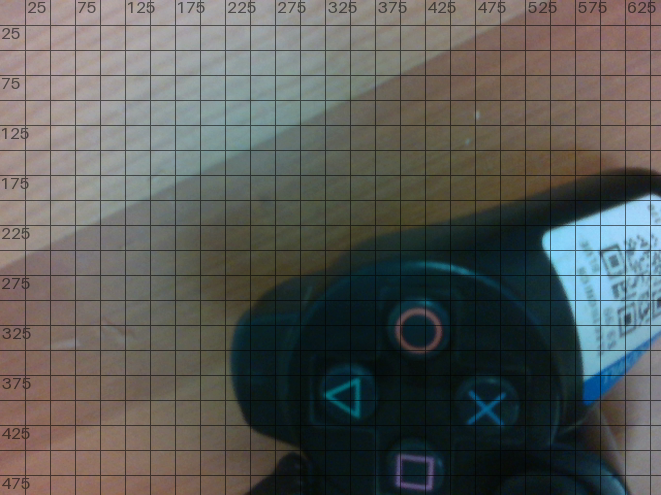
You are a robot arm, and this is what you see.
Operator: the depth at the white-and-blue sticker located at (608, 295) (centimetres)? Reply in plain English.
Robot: 10.5 cm, roughly.
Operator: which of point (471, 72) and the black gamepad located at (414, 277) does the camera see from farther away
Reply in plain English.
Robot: Point (471, 72), by depth.
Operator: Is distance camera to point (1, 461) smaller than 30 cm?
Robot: yes
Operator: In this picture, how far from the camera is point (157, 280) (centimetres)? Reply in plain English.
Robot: Its depth is about 14.6 cm.
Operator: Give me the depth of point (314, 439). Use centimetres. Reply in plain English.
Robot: Close to 10.8 cm.
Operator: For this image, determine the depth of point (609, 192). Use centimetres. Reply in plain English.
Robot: Point (609, 192) sits about 11.6 cm away.
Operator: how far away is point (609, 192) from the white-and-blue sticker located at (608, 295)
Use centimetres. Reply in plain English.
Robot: 2.2 cm
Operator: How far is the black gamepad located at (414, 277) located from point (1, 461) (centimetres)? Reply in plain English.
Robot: Straight line: 11.9 cm.
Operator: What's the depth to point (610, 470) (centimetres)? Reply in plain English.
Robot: I'd estimate 10.2 cm.
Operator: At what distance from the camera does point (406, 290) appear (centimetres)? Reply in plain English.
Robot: About 10.0 cm.
